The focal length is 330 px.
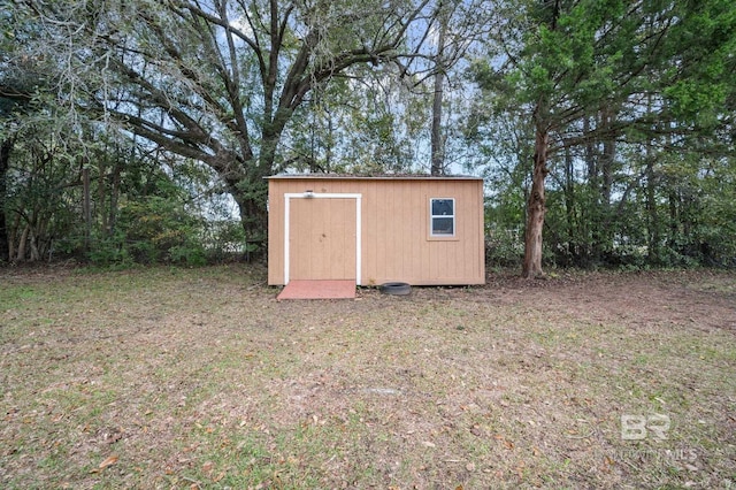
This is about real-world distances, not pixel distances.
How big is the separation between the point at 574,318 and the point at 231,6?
405 inches

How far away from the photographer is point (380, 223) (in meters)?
6.87

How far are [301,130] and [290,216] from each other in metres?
4.55

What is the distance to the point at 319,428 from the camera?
6.82 feet

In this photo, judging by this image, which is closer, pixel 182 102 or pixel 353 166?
pixel 182 102

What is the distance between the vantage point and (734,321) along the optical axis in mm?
4324

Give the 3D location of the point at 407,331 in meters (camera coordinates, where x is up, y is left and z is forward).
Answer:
(-1.04, -0.48, 4.01)

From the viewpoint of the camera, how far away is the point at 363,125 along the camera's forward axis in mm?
10078

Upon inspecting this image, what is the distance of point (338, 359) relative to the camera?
10.3 feet

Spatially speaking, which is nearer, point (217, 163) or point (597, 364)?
point (597, 364)

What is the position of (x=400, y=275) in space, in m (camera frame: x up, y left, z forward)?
(-0.63, -0.67, 6.88)

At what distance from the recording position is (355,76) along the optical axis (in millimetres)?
9250

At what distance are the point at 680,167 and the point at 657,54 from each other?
4.82 metres

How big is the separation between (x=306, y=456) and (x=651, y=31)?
707 cm

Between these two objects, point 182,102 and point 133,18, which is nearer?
point 133,18

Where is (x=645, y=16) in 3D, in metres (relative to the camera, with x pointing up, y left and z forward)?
(3.24, -3.94, 4.74)

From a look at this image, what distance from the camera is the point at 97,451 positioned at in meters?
1.86

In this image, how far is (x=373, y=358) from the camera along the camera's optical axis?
10.4ft

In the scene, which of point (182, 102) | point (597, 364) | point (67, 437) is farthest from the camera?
point (182, 102)

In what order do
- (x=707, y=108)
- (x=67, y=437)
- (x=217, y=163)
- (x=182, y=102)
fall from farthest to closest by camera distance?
(x=217, y=163) → (x=182, y=102) → (x=707, y=108) → (x=67, y=437)

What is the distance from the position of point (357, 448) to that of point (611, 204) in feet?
32.8

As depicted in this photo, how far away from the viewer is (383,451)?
1.87 m

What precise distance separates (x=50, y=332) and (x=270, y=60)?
8.19 metres
